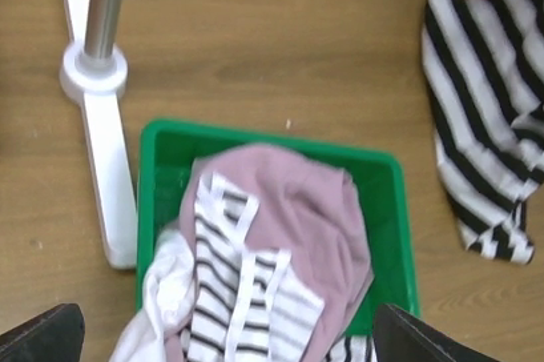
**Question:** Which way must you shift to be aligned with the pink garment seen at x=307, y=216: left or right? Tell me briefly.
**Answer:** Confirmed: right.

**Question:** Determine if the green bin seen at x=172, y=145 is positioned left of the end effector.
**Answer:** yep

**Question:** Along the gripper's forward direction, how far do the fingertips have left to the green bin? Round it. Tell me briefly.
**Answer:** 0.28 meters along the approach axis.

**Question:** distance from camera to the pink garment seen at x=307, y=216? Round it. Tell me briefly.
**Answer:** Estimated at 0.45 meters.

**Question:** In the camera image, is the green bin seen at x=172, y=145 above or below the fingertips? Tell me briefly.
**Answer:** The green bin seen at x=172, y=145 appears above the fingertips in the camera image.

